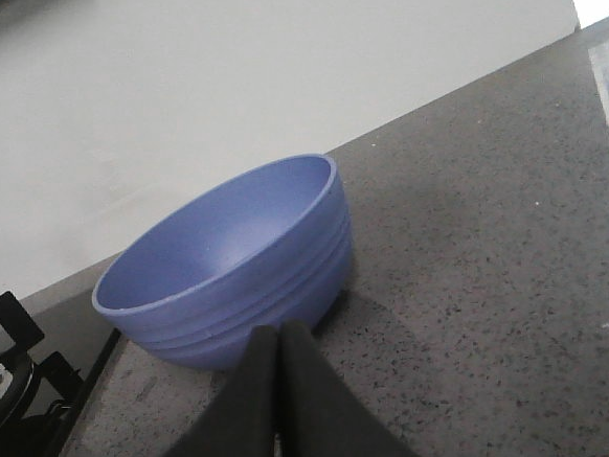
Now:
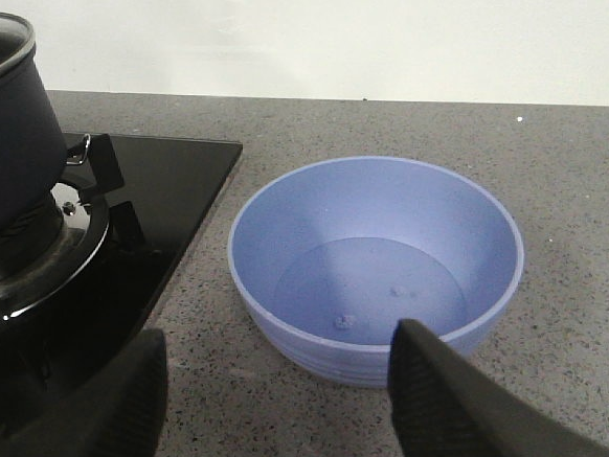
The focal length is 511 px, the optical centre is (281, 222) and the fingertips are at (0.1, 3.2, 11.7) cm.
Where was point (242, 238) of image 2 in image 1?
[115, 288]
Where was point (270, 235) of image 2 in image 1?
[156, 285]
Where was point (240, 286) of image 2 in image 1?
[114, 311]
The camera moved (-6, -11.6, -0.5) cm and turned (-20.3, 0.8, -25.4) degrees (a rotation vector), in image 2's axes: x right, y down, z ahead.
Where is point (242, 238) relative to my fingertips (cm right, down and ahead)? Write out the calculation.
Same point in image 1: (115, 288)
Lens distortion: small
With the camera's turn undone = (115, 288) rotated by (20.3, -0.8, 25.4) degrees = (128, 26)
Parallax in y = 26 − 238 = -212 px
Pixels from centre = 26 − 222 = -196 px
Depth = (focal length × move down − pixels from centre × move ahead) ÷ parallax = (511 × (-11.6) − (-196) × (-0.5)) ÷ (-212) = (-5927.6 − 98) ÷ (-212) = -6025.6 ÷ (-212) = 28.4 cm
Right of the camera = (x − centre x) × depth ÷ focal length = (242 − 281) × 28.4 ÷ 511 = -2.2 cm
Down from the camera = (y − centre y) × depth ÷ focal length = (238 − 222) × 28.4 ÷ 511 = 0.9 cm
From the fingertips = (right, down, depth) − fingertips = (-2.2, 0.9, 28.4) − (0.1, 3.2, 11.7) = (-2.3, -2.3, 16.7) cm
If I closed now, would that point be between the fingertips? no
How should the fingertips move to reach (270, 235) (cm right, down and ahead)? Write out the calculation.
Same point in image 1: (156, 285)
Lens distortion: small
With the camera's turn undone = (156, 285) rotated by (20.3, -0.8, 25.4) degrees = (169, 42)
Parallax in y = 42 − 235 = -193 px
Pixels from centre = 42 − 222 = -180 px
Depth = (focal length × move down − pixels from centre × move ahead) ÷ parallax = (511 × (-11.6) − (-180) × (-0.5)) ÷ (-193) = (-5927.6 − 90) ÷ (-193) = -6017.6 ÷ (-193) = 31.2 cm
Right of the camera = (x − centre x) × depth ÷ focal length = (270 − 281) × 31.2 ÷ 511 = -0.7 cm
Down from the camera = (y − centre y) × depth ÷ focal length = (235 − 222) × 31.2 ÷ 511 = 0.8 cm
From the fingertips = (right, down, depth) − fingertips = (-0.7, 0.8, 31.2) − (0.1, 3.2, 11.7) = (-0.8, -2.4, 19.5) cm
If I closed now, would that point be between the fingertips? no
